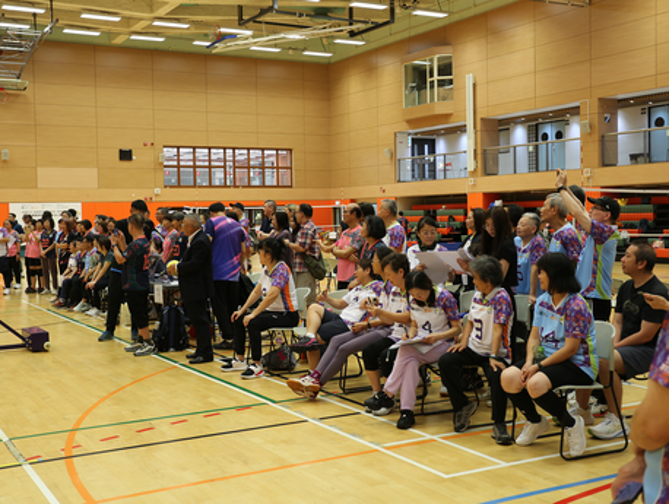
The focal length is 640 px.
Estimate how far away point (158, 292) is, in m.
8.211
